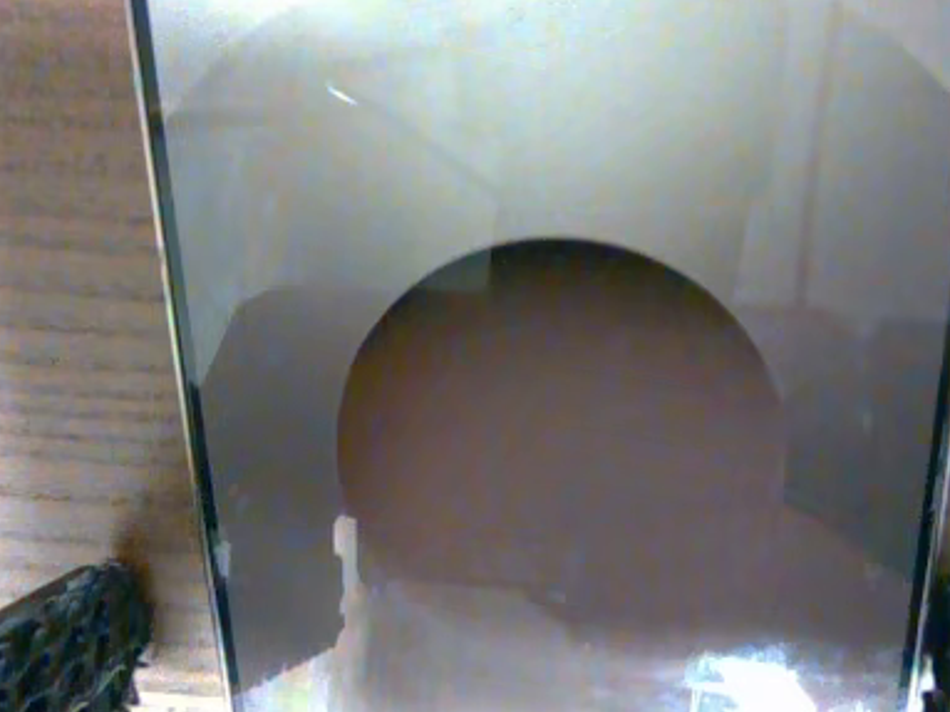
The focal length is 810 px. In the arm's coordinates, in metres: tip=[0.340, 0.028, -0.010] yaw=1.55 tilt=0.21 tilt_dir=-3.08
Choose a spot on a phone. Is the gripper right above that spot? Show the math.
Phone: pixel (571, 140)
Where the gripper would land: (542, 621)
Gap right in the image ≈ 0.002 m
Gap up in the image ≈ 0.055 m
Image right, in the arm's axes = (cos(yaw), sin(yaw)) = (cos(1.55), sin(1.55)) = (0.021, 1.000)
Image up, in the arm's axes = (-sin(yaw), cos(yaw)) = (-1.000, 0.021)
Move = gap right * image right + gap up * image up = 0.002 * (0.021, 1.000) + 0.055 * (-1.000, 0.021) = (-0.055, 0.003) m
Target = tip + move = (0.340, 0.028) + (-0.055, 0.003) = (0.285, 0.031) m
Length of the move = sqrt((-0.055)^2 + 0.003^2) = 0.055 m
Lined up (within 0.02 m)? 0.055 >= 0.02, so no
